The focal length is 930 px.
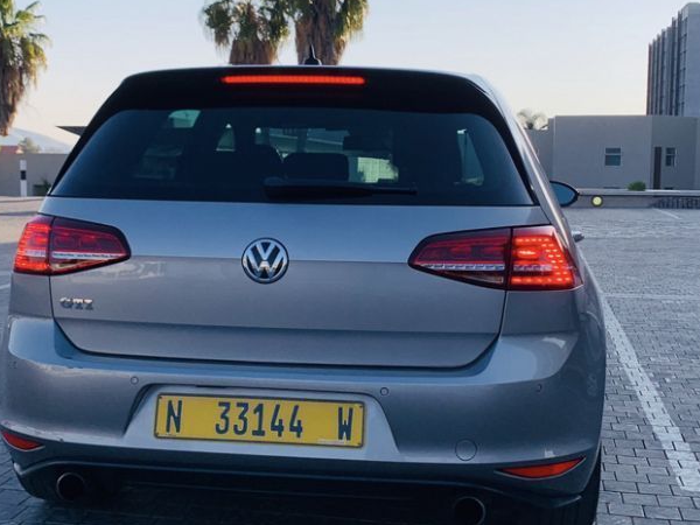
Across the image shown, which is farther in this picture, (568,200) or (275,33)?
(275,33)

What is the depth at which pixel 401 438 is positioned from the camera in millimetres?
2537

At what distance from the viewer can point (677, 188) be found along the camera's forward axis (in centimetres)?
5773

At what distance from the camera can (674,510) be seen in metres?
3.57

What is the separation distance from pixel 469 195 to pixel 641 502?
1704 mm

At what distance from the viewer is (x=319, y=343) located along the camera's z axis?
2.58 meters

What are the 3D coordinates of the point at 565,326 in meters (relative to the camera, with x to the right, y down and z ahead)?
(0.62, 0.18, 2.68)

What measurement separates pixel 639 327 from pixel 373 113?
18.4ft

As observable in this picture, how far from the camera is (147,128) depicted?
298 centimetres

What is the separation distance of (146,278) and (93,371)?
30 cm

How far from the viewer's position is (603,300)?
371 inches

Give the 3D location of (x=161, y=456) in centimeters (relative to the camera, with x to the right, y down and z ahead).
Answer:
(-53, 54, 262)

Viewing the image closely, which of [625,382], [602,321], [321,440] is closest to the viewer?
[321,440]

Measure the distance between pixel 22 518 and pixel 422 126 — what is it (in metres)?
2.04

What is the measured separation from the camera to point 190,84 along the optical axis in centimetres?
297

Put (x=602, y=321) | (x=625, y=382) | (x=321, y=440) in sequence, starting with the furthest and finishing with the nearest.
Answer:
(x=625, y=382), (x=602, y=321), (x=321, y=440)

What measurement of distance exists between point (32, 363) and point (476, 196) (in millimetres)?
1388

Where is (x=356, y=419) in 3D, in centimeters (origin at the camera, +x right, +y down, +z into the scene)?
(2, 43, 254)

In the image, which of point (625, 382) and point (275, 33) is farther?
point (275, 33)

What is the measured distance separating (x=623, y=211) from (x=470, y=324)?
87.3ft

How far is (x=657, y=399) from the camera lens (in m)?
5.34

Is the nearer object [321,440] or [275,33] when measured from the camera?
[321,440]

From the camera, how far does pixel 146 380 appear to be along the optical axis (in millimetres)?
2615
